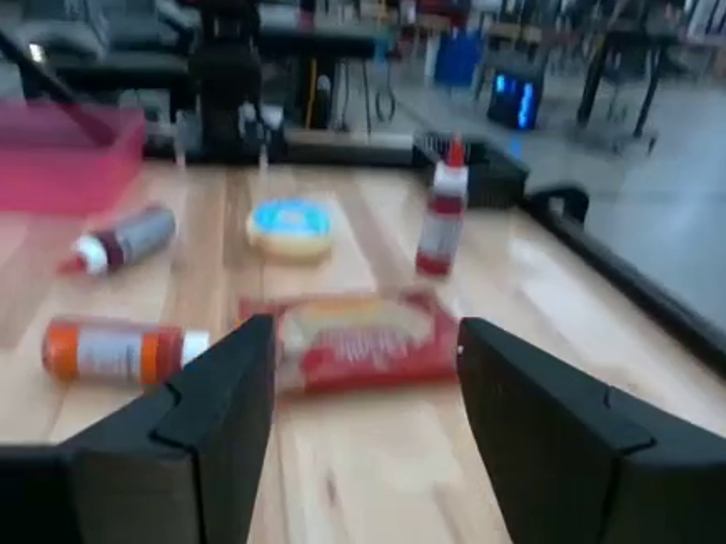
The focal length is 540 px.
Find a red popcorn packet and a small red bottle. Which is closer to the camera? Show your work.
Red popcorn packet: at (359, 341), depth ≈ 36.3 cm
Small red bottle: at (441, 229), depth ≈ 47.3 cm
Compare the depths: 36.3 < 47.3
Closer: red popcorn packet
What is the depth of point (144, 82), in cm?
103.5
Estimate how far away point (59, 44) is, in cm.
99.3
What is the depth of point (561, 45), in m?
5.063
